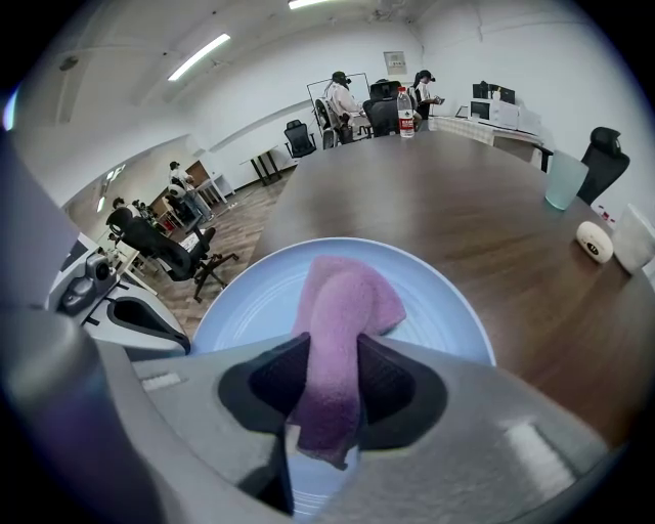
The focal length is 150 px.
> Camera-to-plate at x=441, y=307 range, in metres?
0.104 metres
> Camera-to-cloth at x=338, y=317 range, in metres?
0.098 metres
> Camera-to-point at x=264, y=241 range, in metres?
0.274 metres
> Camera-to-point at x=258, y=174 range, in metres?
3.274 metres
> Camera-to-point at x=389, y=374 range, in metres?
0.062 metres
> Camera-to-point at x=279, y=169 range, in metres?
3.575 metres
